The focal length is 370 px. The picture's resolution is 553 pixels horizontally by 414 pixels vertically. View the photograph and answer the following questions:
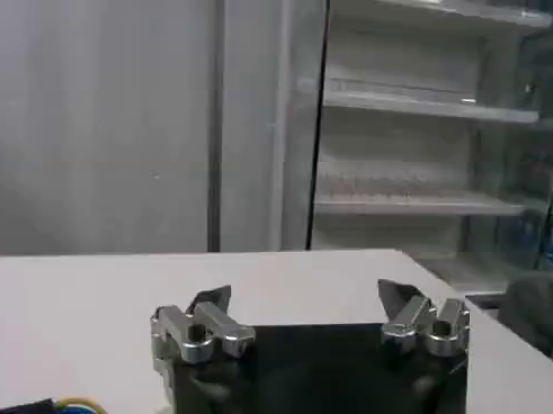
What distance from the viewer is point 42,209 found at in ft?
5.783

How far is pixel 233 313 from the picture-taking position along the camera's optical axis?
44.4 cm

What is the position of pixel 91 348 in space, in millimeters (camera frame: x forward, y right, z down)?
(370, -180, 138)

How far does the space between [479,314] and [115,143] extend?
169.0cm

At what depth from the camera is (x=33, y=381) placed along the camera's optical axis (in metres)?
0.322

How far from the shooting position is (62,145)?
1.718 meters

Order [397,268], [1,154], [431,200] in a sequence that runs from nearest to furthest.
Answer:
[397,268]
[431,200]
[1,154]

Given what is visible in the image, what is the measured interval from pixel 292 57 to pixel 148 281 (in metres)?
1.298

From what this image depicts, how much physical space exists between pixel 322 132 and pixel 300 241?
1.851ft

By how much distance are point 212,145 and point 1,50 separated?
3.021 feet

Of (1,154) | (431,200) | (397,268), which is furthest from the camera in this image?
(1,154)

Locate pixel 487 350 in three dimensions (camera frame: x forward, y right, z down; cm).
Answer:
(38.7, 22.9, 15.6)

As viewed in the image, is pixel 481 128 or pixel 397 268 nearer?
pixel 397 268

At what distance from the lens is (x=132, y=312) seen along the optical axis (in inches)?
17.21

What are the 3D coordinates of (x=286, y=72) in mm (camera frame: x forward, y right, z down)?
(1699, 48, -608)

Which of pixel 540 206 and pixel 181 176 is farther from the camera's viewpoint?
pixel 181 176

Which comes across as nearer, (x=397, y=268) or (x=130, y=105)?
(x=397, y=268)

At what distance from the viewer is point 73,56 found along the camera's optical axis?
1655mm

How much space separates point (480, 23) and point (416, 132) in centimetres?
49.3

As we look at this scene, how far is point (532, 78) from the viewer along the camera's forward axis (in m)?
1.551

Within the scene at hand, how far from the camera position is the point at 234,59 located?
1.770m

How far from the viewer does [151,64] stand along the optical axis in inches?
67.60

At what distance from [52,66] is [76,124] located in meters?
0.247
